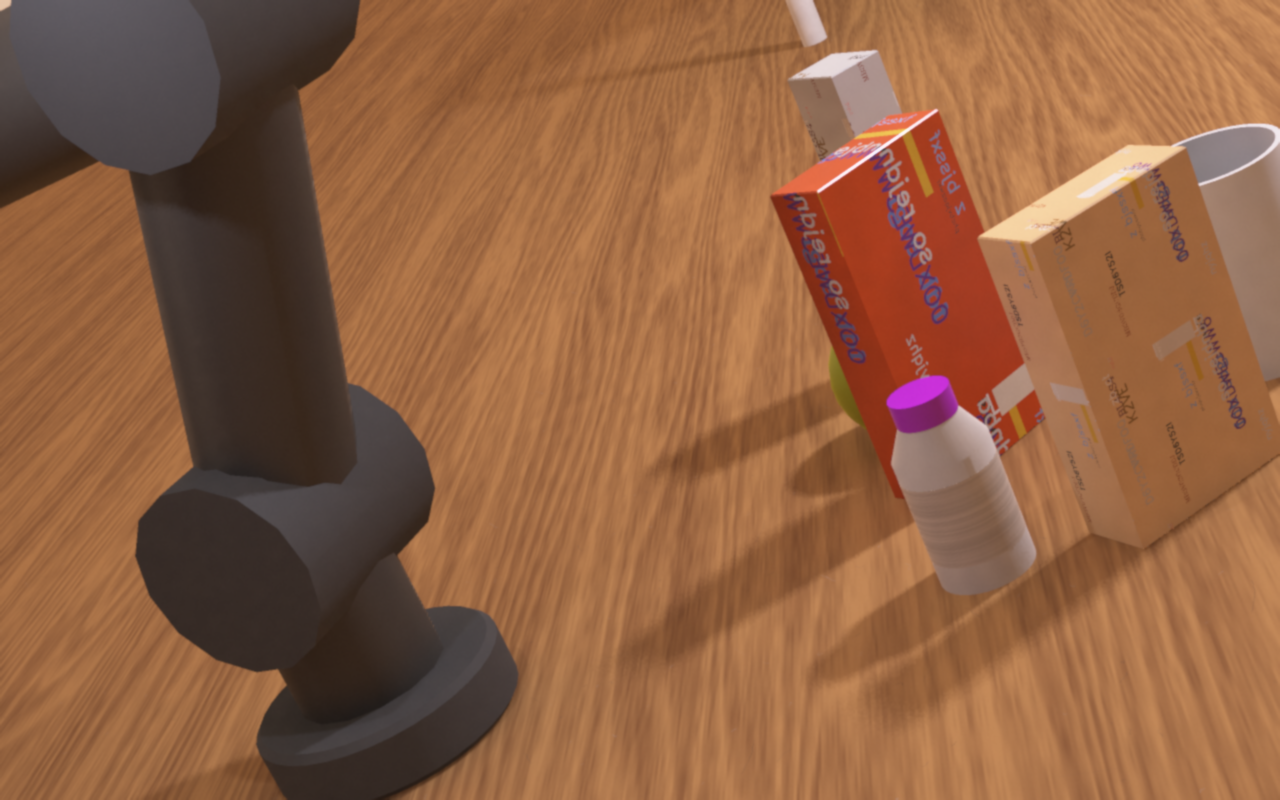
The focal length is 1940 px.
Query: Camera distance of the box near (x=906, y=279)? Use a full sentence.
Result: The depth of the box near (x=906, y=279) is 0.979 m.
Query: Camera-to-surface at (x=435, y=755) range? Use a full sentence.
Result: Relative to the camera, the surface at (x=435, y=755) sits at a depth of 0.958 m.
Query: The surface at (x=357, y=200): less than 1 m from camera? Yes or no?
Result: No
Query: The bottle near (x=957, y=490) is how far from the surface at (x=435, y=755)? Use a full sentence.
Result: From the surface at (x=435, y=755) to the bottle near (x=957, y=490) it is 0.290 m.
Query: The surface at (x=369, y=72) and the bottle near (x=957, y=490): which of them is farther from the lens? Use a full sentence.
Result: Checking the surface at (x=369, y=72) against the bottle near (x=957, y=490), the farther from the camera turns out to be the surface at (x=369, y=72).
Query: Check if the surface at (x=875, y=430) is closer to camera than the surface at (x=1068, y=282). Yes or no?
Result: No
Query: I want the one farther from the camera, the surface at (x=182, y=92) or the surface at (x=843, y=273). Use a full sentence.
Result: Measured from the camera, the farther of the surface at (x=182, y=92) and the surface at (x=843, y=273) is the surface at (x=843, y=273).
